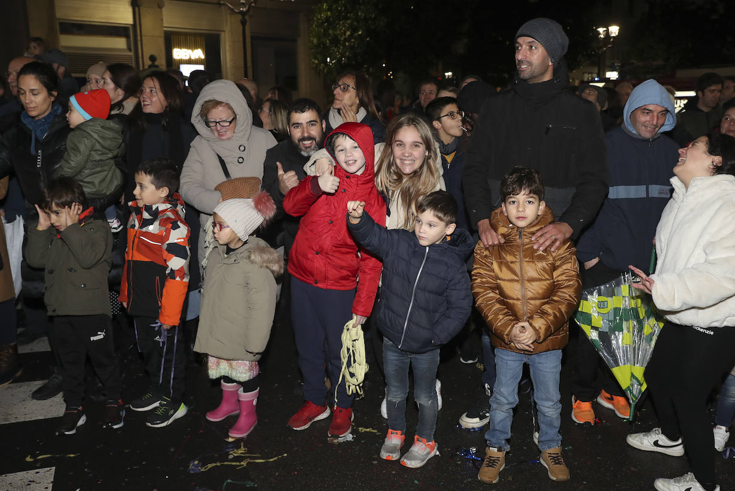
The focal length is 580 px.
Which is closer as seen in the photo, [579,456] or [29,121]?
[579,456]

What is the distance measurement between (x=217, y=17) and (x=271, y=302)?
18.1 m

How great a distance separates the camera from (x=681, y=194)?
3.39 metres

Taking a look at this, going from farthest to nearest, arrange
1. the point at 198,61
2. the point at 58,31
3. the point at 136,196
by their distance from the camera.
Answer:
the point at 198,61 > the point at 58,31 > the point at 136,196

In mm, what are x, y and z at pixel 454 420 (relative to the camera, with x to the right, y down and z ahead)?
(651, 1302, 4369)

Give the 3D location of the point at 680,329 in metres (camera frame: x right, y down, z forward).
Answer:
(1.80, 0.48, 3.35)

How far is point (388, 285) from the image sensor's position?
368 centimetres

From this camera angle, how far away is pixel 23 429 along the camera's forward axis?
4.27 m

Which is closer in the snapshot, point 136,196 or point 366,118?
point 136,196

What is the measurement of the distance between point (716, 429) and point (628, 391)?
0.67 metres

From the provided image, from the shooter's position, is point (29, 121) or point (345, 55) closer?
point (29, 121)

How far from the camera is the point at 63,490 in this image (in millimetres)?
3569

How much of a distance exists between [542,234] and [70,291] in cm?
326

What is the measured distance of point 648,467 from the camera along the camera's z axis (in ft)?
12.2

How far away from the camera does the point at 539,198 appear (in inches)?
140

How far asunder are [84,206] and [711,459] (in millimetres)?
4391

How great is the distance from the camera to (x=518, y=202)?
350cm

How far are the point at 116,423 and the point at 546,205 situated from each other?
340 cm

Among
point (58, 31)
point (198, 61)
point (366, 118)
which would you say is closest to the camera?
point (366, 118)

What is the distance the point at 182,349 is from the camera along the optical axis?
4518 millimetres

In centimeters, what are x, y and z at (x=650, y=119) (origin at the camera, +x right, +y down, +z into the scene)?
(193, -86, 396)

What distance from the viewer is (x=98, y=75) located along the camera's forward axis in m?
5.75

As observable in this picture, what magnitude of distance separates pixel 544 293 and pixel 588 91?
5263 mm
